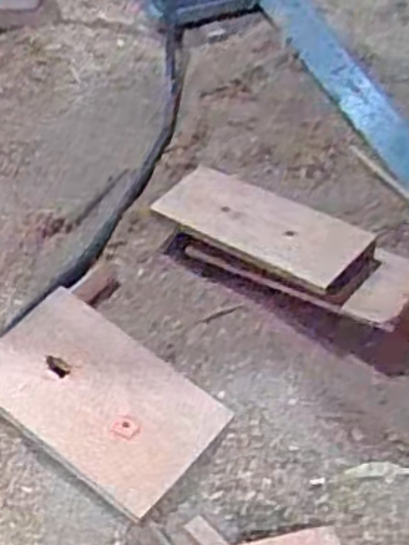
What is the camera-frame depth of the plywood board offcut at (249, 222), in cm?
48.2
